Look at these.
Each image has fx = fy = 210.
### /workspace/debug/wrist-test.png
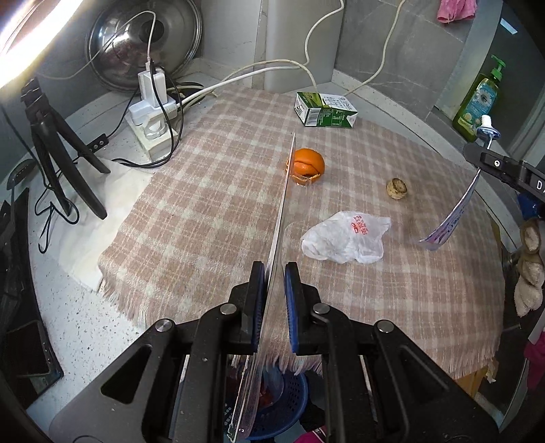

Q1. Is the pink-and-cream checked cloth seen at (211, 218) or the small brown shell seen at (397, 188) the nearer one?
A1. The pink-and-cream checked cloth

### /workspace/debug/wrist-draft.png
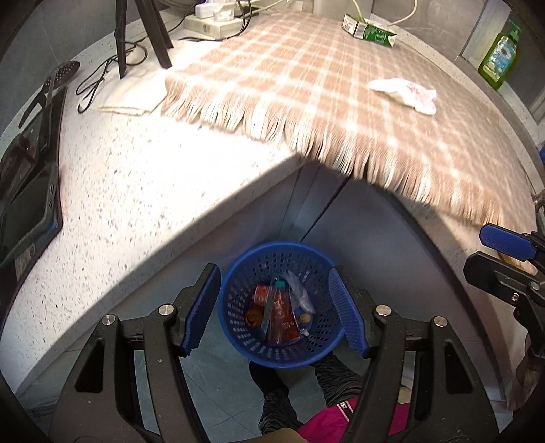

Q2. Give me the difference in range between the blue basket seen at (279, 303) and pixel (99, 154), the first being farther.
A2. 391 mm

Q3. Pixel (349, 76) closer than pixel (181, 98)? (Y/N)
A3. N

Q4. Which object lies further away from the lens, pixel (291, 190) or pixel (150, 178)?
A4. Pixel (291, 190)

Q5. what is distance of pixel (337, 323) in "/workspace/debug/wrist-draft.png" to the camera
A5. 366 mm

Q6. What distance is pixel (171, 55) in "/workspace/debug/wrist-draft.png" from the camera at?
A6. 216 mm

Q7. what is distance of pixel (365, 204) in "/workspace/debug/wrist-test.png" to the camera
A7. 271 mm

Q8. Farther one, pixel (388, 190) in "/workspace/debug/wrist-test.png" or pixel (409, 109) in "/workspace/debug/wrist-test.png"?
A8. Pixel (409, 109) in "/workspace/debug/wrist-test.png"

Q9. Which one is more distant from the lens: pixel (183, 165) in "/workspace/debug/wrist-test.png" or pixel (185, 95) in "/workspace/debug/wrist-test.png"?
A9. Pixel (185, 95) in "/workspace/debug/wrist-test.png"

